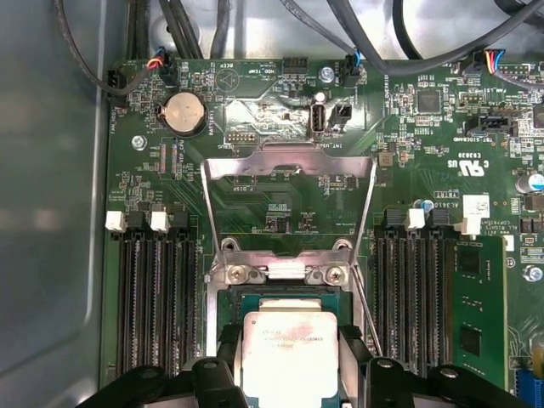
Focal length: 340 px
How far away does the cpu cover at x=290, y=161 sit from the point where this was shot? 16.8 cm.
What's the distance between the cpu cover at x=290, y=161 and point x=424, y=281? 8.7 cm.
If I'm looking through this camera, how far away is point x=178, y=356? 16.2 cm.
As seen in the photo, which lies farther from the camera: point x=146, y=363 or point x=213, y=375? Point x=146, y=363.
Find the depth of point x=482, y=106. 16.9 cm.
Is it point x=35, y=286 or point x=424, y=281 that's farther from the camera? Point x=424, y=281.
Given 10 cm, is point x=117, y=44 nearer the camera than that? No.
